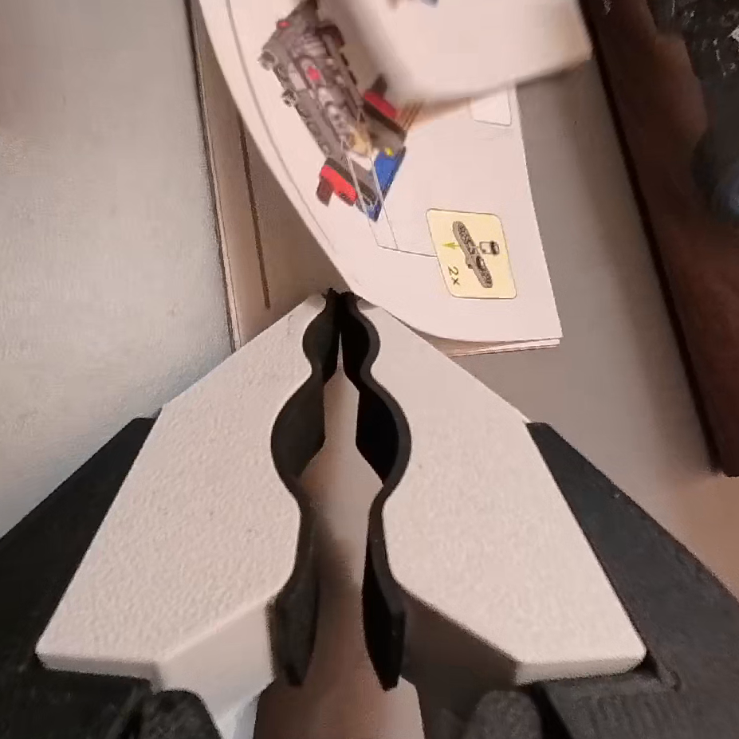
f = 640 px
Question: Which one is less deep in the scene, the surface at (520, 634) or the surface at (113, 159)?
Options: the surface at (520, 634) | the surface at (113, 159)
Answer: the surface at (520, 634)

Question: Checking: how far is the surface at (604, 12) from my camera right now?
Options: 227 mm | 357 mm | 145 mm
Answer: 227 mm

Question: How long would a straight line from the surface at (113, 159) to the surface at (604, 12) be?
Options: 63 mm | 37 mm | 185 mm | 108 mm
Answer: 185 mm

Question: For this image, determine the depth of the surface at (452, 728).
Options: 76 mm | 48 mm
Answer: 76 mm

Question: Can you see whether the surface at (226, 678) or the surface at (428, 13) is farther from the camera?
Options: the surface at (226, 678) | the surface at (428, 13)
Answer: the surface at (428, 13)

Question: What's the camera's distance to the surface at (639, 88)?
Options: 408 mm | 221 mm | 753 mm | 120 mm
Answer: 221 mm

